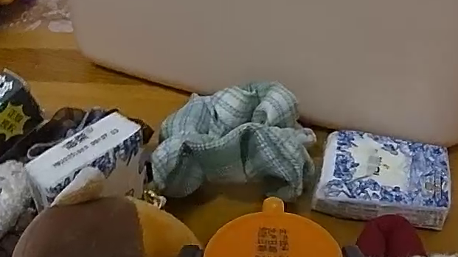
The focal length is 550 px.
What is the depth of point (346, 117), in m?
0.302
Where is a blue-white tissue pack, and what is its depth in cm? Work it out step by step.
Pixel: (383, 180)
Edge pixels: (320, 170), (450, 189)
Size in the image = sqrt((450 - 320)^2 + (189 - 170)^2) = 131 px
Actual size: about 6.5 cm
Depth = focal length * actual size / size in the image = 550 * 6.5 / 131 = 27.3 cm
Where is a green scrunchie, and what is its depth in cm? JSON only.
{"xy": [236, 151], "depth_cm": 23.9}
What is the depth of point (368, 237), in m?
0.230
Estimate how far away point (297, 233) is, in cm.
12.4
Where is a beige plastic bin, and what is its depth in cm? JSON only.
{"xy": [291, 0], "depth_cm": 26.8}
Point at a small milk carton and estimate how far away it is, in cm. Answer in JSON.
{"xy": [91, 158], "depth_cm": 19.8}
